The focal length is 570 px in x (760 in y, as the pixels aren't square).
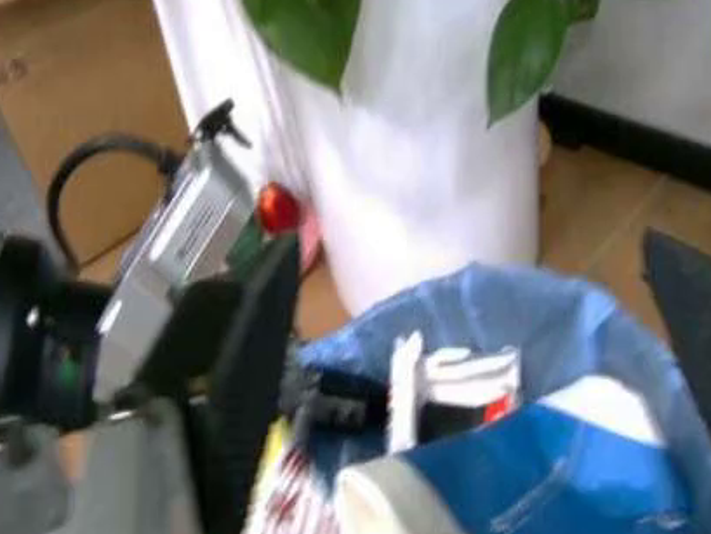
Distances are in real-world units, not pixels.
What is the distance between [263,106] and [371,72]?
417 millimetres

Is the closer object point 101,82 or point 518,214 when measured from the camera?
point 518,214

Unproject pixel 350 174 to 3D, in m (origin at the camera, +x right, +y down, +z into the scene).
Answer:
(-0.003, -0.089, 0.730)

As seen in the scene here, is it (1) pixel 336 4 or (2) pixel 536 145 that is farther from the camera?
(2) pixel 536 145

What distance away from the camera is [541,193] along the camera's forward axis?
3.223 feet

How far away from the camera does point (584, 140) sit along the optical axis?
40.50 inches

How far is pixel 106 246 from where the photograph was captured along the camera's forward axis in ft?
4.041

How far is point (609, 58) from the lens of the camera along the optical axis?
0.937 m

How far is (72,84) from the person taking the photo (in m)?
1.084

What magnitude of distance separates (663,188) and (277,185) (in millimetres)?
689

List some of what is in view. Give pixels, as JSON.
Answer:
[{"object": "bin", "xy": [471, 303]}]

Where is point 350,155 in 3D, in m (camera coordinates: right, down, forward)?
(-0.003, -0.105, 0.714)

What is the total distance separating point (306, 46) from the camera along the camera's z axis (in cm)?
54.2

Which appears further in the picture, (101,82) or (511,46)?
(101,82)

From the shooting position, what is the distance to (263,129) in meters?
1.030

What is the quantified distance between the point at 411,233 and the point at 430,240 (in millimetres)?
27

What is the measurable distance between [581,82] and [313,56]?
65.8 cm

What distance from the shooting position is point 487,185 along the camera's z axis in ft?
2.381
